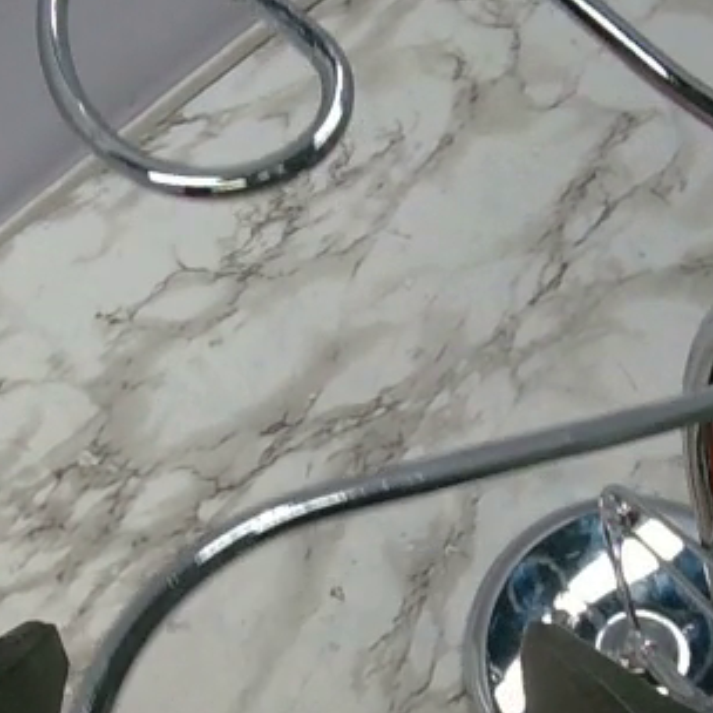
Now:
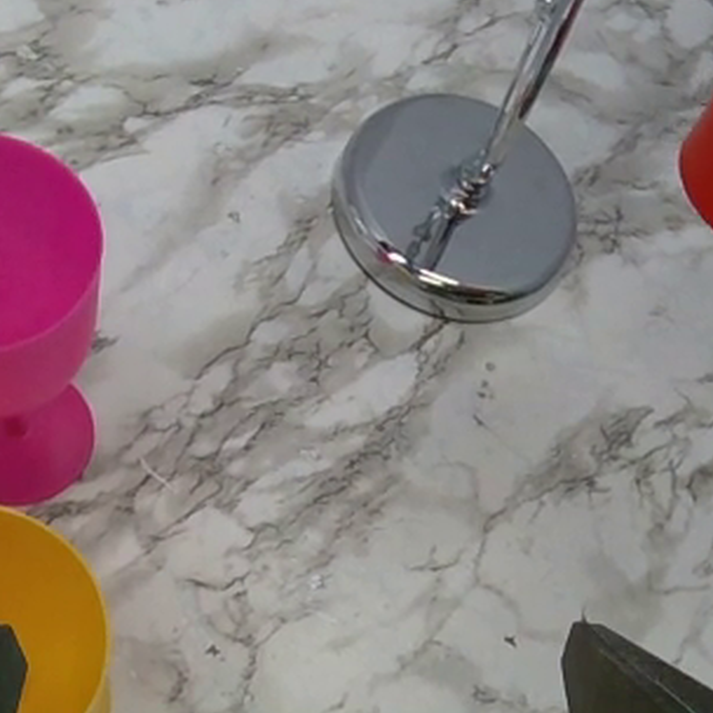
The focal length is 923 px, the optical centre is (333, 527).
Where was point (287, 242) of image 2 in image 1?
[403, 610]
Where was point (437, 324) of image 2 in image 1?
hidden
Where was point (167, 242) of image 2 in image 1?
[269, 650]
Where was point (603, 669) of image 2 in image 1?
on the gripper
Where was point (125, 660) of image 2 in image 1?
out of view
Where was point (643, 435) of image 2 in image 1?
out of view
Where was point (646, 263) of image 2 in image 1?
out of view
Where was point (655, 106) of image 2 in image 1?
out of view
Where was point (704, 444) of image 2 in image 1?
out of view
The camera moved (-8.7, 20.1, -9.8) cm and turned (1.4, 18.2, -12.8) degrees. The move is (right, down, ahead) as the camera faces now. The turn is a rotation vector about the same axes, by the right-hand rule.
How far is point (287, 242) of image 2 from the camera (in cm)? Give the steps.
Same point in image 1: (403, 610)
Lens distortion: small
With the camera's turn undone = (403, 610) rotated by (-1.4, -18.2, 12.8) degrees = (84, 616)
Parallax in y = 616 - 242 = 374 px
Pixels from centre = 616 - 527 = 89 px
Depth = (focal length * move down - pixels from centre * move ahead) / parallax = (923 * 20.1 - 89 * (-9.8)) / 374 = (18552.3 - (-872.2)) / 374 = 19424.5 / 374 = 51.9 cm
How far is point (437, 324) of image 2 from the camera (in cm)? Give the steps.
Same point in image 1: hidden, so can't triangulate
Estimated depth: about 52.4 cm
